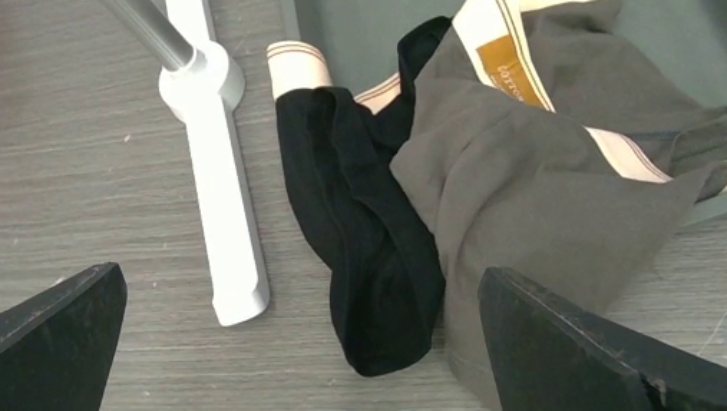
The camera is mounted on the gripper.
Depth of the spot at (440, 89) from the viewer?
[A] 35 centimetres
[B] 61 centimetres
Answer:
[A] 35 centimetres
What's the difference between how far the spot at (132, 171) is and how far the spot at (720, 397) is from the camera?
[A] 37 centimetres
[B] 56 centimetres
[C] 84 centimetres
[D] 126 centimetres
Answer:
[A] 37 centimetres
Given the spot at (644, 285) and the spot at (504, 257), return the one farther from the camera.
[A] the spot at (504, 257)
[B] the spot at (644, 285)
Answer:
[B] the spot at (644, 285)
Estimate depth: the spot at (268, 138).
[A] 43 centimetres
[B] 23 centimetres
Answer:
[A] 43 centimetres
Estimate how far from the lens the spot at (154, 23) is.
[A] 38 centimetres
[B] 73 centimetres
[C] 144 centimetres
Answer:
[A] 38 centimetres
